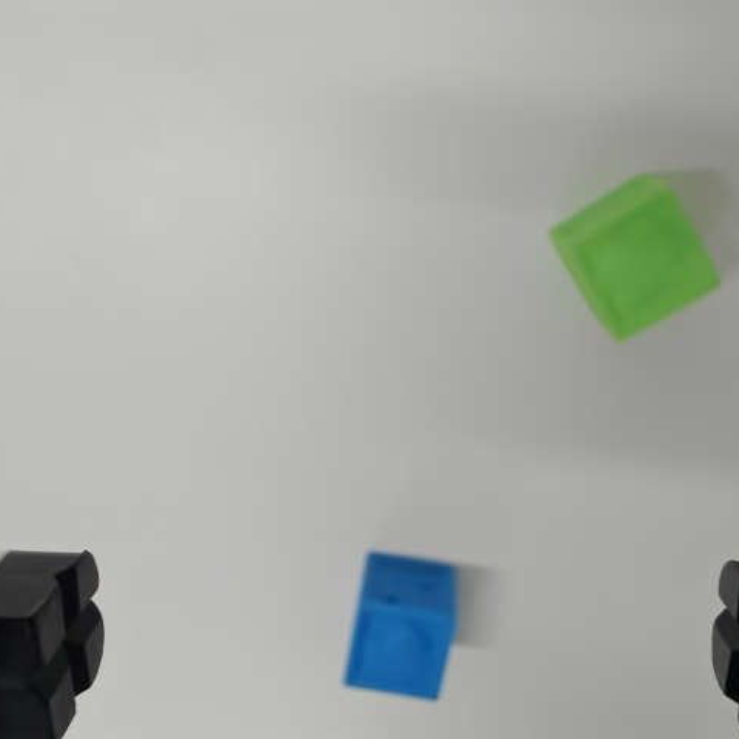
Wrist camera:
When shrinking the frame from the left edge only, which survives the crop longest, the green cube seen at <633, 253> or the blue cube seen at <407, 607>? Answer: the green cube
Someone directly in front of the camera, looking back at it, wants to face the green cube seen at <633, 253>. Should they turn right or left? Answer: left
